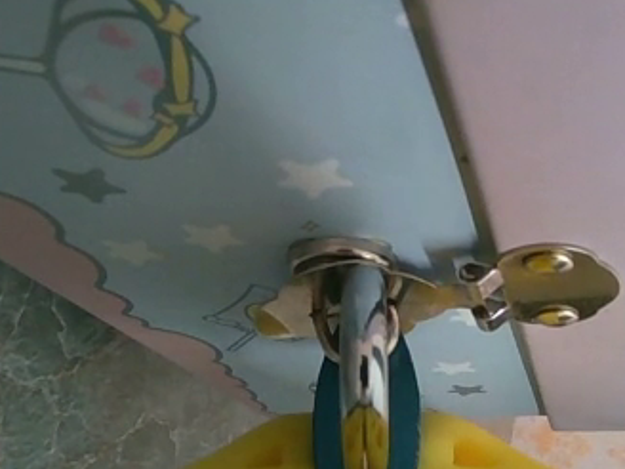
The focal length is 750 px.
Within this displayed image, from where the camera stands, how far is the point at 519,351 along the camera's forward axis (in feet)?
0.351

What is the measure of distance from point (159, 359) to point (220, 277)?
8.8cm

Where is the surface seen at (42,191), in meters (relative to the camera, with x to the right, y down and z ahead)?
(-0.027, -0.004, 0.078)

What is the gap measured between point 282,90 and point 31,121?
0.024m

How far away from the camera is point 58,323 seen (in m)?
0.144

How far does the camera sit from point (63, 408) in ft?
0.489

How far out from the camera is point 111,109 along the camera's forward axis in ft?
0.212

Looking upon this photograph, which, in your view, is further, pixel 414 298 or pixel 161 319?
pixel 161 319

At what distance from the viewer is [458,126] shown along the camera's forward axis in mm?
61

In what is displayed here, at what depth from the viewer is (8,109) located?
6.6cm

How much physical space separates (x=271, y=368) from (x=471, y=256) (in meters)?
0.055

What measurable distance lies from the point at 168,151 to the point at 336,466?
3.7 cm

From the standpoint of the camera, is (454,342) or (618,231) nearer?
(618,231)

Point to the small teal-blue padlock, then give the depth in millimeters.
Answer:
[397, 397], 81 millimeters

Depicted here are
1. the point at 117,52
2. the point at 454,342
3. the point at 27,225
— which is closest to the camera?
the point at 117,52

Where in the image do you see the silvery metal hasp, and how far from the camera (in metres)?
(549, 283), 0.081 metres

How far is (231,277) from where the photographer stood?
0.092 m

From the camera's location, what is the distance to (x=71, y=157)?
0.235ft

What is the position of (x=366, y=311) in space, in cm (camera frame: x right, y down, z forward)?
(0.6, 0.8, 7.7)
